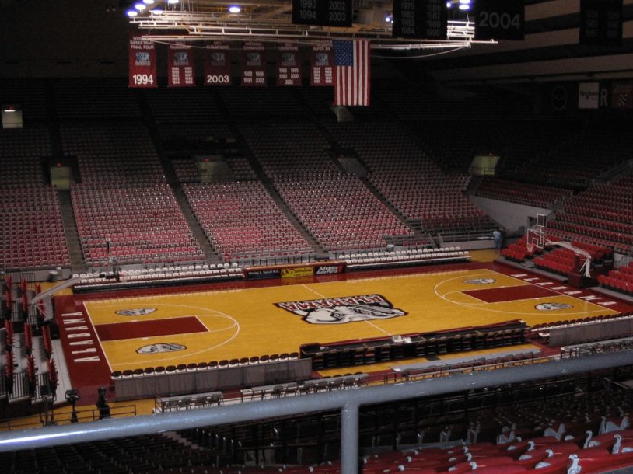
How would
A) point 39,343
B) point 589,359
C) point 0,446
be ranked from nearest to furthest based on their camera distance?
1. point 0,446
2. point 589,359
3. point 39,343

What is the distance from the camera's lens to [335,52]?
24733 mm

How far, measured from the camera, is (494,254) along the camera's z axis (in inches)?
1445

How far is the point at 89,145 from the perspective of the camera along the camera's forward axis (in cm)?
3988

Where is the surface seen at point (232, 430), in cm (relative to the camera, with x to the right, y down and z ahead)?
(-157, 363, 1455)

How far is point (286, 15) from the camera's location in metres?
31.6

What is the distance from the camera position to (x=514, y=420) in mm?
13107

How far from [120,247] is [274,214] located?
7699 mm

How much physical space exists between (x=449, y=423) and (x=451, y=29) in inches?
605

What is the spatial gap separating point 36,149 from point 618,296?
2785 centimetres

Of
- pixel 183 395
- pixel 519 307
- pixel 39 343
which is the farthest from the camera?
pixel 519 307

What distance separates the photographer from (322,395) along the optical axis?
2502mm

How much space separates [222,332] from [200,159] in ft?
62.1

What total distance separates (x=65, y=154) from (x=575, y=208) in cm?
2506

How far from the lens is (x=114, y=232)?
33359 millimetres

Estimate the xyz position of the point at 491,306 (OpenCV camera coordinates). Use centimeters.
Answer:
(599, 239, 2659)

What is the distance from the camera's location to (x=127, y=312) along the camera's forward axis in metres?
26.2

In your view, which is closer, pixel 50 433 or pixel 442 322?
pixel 50 433

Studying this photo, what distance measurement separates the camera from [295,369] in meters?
19.4

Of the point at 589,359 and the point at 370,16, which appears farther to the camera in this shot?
the point at 370,16

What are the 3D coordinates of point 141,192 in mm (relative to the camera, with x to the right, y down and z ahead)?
(-8314, -2119, 36873)

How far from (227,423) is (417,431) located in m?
12.0

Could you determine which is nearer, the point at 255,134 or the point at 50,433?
the point at 50,433
